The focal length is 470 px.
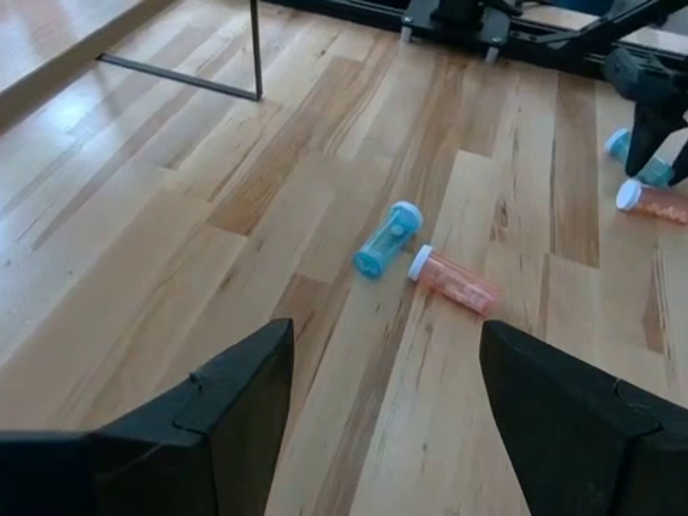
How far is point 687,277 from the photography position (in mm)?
357

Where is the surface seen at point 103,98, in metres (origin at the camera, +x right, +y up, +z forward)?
(-0.233, 0.155, 0.454)

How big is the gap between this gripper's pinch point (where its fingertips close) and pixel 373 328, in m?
0.205

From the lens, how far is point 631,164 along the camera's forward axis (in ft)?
1.334

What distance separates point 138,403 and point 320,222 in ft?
0.593

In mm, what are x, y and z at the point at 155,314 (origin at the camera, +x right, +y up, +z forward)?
(-125, -38, 309)

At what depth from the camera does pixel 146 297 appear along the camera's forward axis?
31.7cm

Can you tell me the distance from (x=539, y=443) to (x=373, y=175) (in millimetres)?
345

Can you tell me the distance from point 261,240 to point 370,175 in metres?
0.117

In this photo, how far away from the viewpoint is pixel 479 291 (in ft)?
1.051

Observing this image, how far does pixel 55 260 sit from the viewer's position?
33.1 centimetres

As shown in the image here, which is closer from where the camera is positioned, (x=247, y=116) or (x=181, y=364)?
(x=181, y=364)

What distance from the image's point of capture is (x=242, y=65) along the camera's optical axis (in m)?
0.509

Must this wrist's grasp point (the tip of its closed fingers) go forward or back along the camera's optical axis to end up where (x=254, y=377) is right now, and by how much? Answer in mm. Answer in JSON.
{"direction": "back", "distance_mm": 35}

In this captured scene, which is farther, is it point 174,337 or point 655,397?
point 174,337

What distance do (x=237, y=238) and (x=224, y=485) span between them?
303 millimetres

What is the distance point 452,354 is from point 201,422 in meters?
0.263

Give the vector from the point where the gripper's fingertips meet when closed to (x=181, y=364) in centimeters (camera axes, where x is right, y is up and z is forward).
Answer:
(-11.3, -4.6, 17.9)

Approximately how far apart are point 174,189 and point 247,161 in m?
0.067

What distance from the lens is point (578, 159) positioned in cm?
44.2

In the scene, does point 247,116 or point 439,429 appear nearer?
point 439,429

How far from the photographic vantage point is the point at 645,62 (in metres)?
0.369

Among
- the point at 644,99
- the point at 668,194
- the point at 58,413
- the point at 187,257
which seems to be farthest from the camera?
the point at 668,194

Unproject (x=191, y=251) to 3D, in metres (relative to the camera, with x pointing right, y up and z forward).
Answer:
(-0.112, 0.005, 0.344)

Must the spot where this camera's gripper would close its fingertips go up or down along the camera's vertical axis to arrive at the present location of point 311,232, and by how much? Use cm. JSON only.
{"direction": "up", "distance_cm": 3.9}

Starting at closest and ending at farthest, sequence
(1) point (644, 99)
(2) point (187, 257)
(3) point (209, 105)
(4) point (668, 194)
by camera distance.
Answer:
(2) point (187, 257), (1) point (644, 99), (4) point (668, 194), (3) point (209, 105)

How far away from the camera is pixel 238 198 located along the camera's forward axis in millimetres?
381
